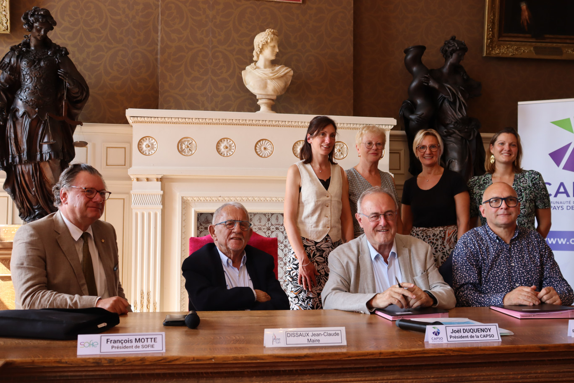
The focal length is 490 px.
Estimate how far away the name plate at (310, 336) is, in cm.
120.7
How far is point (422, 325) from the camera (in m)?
1.377
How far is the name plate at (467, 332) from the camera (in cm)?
126.3
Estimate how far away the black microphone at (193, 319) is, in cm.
141.6
